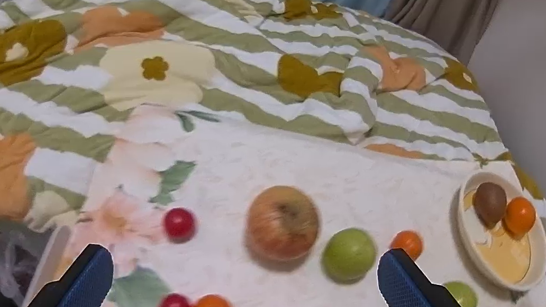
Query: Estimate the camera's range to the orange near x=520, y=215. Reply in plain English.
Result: The camera is separated from the orange near x=520, y=215 by 347 mm.
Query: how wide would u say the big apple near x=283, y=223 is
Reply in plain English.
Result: The true width of the big apple near x=283, y=223 is 69 mm.
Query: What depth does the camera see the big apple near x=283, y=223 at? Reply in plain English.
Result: The distance between the lens and the big apple near x=283, y=223 is 279 mm.
